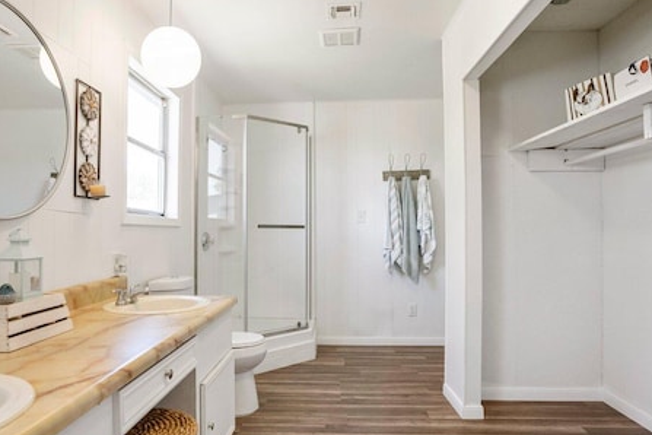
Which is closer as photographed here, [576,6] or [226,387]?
[226,387]

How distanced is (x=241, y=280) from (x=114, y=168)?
171cm

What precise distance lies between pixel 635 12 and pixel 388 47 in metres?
1.40

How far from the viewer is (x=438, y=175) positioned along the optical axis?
419 centimetres

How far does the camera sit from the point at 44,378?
89cm

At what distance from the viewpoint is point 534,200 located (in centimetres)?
282

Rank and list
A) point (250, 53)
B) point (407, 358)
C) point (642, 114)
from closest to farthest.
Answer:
point (642, 114) < point (250, 53) < point (407, 358)

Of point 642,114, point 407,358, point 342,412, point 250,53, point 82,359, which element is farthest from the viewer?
point 407,358

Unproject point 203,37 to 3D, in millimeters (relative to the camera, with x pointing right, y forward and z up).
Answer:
(-824, 2775, 1196)

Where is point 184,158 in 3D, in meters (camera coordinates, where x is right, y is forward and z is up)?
(-1.03, 2.97, 0.42)

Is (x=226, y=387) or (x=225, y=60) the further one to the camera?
(x=225, y=60)

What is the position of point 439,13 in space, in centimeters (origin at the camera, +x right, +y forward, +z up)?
(67, 258, 121)

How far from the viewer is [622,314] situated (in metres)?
2.63

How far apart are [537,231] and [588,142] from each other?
0.61 metres

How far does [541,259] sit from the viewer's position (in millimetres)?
2811

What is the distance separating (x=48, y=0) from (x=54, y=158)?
0.62m

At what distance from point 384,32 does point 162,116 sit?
5.13ft

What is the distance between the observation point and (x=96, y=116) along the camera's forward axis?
1.87m

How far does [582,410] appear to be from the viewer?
2.63 m

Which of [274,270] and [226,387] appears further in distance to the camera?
[274,270]

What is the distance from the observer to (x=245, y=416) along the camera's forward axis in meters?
2.43

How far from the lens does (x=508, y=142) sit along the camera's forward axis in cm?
285

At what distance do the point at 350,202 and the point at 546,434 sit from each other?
8.17 ft
